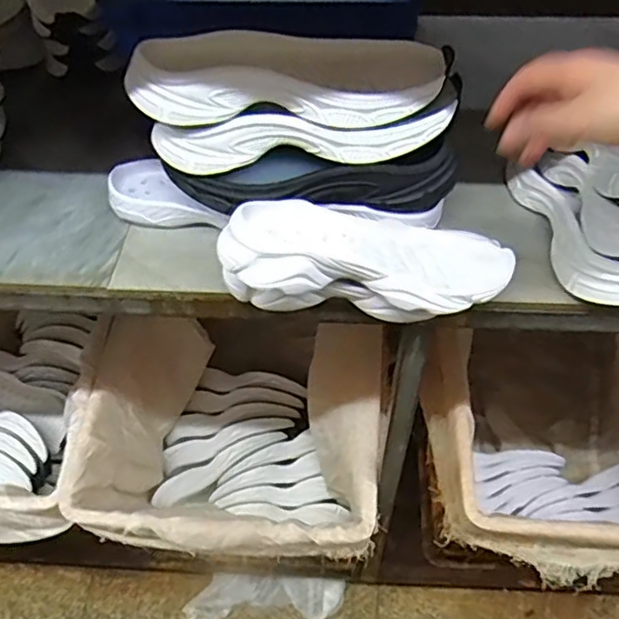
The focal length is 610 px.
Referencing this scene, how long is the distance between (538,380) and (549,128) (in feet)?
3.382

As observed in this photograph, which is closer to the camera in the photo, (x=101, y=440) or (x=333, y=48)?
(x=333, y=48)

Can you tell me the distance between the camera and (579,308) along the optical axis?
1.943 ft

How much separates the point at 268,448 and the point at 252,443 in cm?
3.4

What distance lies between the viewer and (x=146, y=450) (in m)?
1.116

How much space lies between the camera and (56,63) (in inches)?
33.01

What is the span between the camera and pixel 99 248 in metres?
0.645

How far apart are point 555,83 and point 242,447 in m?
0.993

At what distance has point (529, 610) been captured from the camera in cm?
125.7

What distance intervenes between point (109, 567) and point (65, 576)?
3.75 inches

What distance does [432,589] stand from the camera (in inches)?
50.51

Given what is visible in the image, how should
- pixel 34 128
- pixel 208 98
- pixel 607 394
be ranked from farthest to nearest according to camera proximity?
pixel 607 394, pixel 34 128, pixel 208 98

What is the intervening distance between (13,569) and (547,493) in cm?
114.3

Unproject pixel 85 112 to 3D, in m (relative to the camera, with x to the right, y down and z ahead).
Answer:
(-0.324, -0.285, 0.882)

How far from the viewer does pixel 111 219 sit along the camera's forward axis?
667 mm

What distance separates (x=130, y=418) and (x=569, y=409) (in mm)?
930

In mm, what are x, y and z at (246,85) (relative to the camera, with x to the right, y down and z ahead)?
(-57, -203, 554)

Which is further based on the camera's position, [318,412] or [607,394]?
[607,394]

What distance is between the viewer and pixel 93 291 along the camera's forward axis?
0.614 metres

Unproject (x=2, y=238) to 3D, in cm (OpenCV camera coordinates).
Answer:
(-33.2, -7.7, 65.7)

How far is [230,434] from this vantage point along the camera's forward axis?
127.0 centimetres

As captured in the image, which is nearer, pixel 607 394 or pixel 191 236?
pixel 191 236

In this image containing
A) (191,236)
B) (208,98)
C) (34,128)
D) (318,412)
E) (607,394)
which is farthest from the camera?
(607,394)
